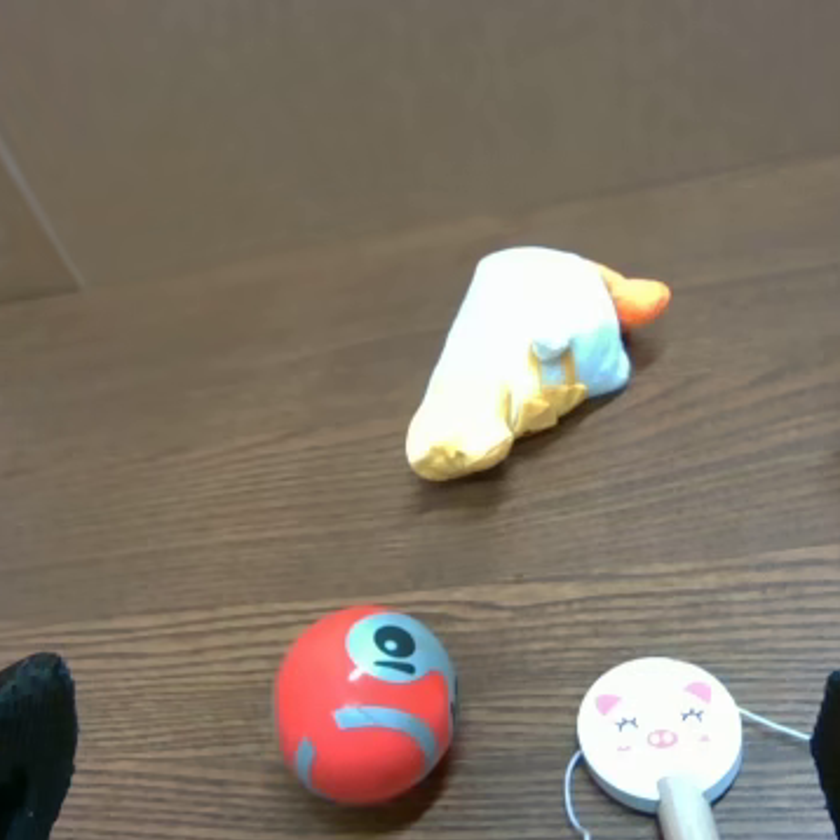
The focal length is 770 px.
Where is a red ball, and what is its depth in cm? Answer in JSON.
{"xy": [367, 681], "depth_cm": 22.1}
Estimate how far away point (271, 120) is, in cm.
56.5
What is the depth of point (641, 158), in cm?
56.4
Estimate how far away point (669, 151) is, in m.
0.559
